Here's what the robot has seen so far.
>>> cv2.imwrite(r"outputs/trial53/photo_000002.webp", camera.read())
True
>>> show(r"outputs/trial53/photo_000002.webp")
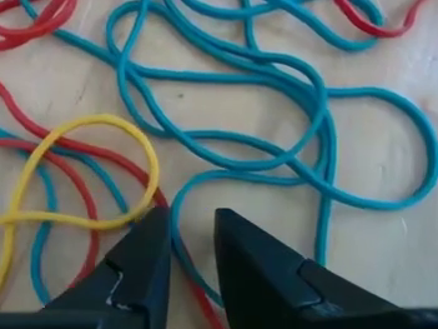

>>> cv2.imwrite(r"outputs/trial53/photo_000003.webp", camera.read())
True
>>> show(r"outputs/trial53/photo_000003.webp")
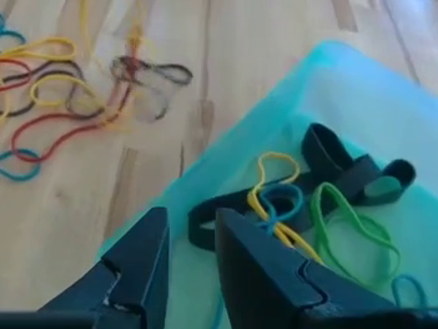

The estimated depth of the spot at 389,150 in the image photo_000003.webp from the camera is 35 centimeters.
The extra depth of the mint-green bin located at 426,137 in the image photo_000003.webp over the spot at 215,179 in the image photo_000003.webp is 5 centimeters.
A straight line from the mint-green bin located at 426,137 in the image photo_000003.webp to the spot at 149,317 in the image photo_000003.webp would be 34 centimeters long.
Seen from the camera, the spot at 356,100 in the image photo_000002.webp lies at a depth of 14 centimeters.
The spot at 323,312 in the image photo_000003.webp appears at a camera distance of 6 centimeters.
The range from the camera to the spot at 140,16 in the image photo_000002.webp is 13 centimeters.
